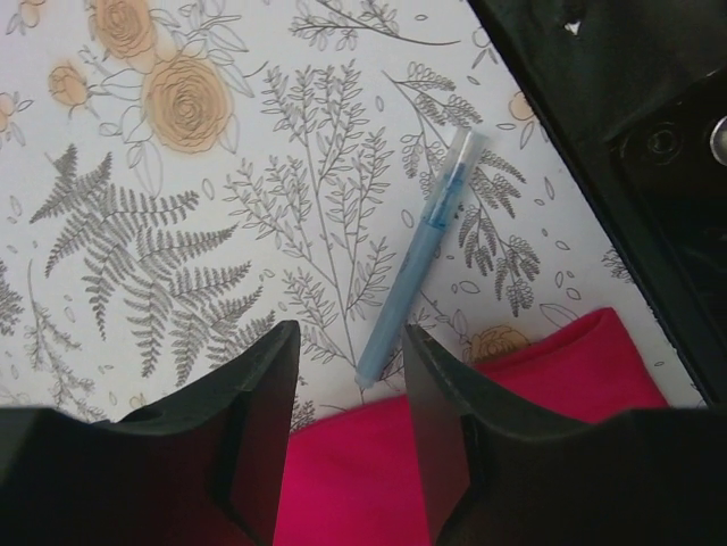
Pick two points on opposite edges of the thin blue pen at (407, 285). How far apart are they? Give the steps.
True span ≈ 12.4 cm
Edge pixels: (363, 388), (475, 127)
Apparent span = √((475 - 363)² + (388 - 127)²) = 284 px
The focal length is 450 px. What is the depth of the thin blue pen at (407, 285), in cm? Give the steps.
Distance = focal length · true span / apparent span = 450 · 12.4 / 284 = 19.6 cm
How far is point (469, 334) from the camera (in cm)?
19.8
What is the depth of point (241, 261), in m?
0.21
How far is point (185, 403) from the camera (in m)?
0.08
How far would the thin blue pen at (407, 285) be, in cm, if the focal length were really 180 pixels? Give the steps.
Distance = focal length · true span / apparent span = 180 · 12.4 / 284 = 7.9 cm
